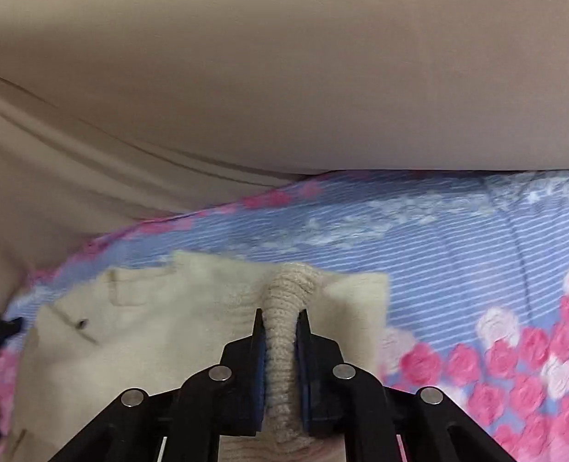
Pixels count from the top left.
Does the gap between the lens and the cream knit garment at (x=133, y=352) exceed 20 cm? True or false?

true

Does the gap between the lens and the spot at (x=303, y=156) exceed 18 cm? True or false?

true

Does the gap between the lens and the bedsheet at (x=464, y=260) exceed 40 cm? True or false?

false

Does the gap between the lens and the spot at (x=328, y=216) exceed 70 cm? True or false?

false

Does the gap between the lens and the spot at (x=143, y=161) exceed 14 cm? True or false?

true

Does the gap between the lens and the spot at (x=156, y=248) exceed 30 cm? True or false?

true

